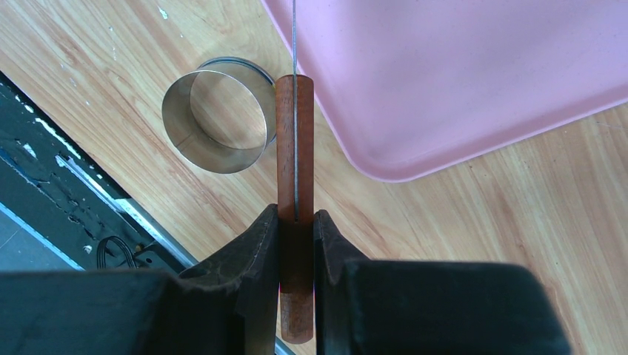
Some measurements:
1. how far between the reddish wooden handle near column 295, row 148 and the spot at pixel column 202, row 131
approximately 14.2 centimetres
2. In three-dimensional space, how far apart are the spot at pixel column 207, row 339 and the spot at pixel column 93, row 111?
approximately 26.3 centimetres
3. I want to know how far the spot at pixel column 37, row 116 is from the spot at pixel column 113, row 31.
approximately 11.0 centimetres
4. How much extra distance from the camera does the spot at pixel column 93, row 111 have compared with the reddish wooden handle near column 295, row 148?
approximately 12.5 centimetres
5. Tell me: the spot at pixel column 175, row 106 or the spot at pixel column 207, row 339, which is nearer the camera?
the spot at pixel column 207, row 339
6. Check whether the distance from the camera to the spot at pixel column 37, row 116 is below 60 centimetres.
yes
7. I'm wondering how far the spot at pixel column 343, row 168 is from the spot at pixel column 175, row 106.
approximately 12.1 centimetres
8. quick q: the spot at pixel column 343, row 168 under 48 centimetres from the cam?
yes
